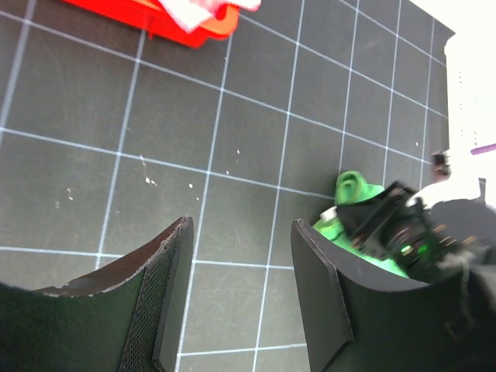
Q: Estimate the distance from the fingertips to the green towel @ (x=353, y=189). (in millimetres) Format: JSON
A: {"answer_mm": 349}
